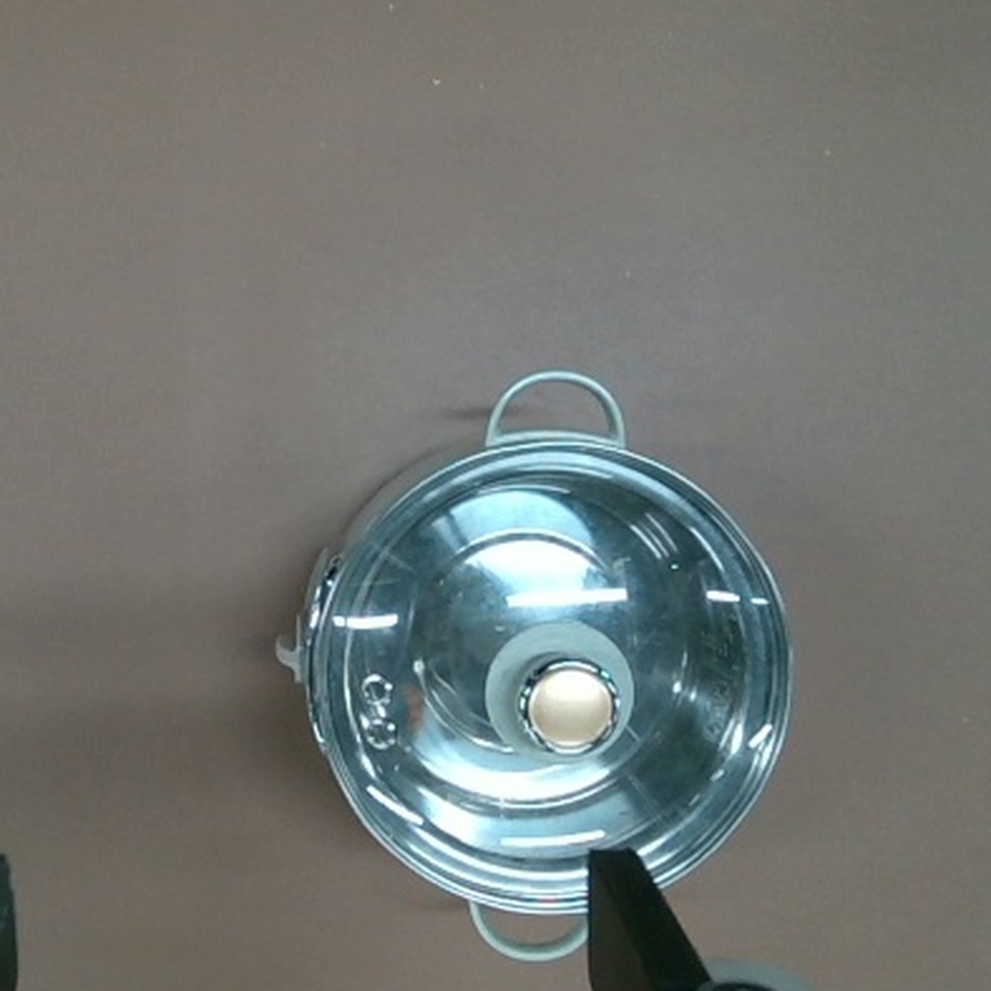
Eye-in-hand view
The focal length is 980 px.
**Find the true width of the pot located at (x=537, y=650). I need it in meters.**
Something like 0.244 meters.

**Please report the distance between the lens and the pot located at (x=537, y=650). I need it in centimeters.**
Around 45.6 centimeters.

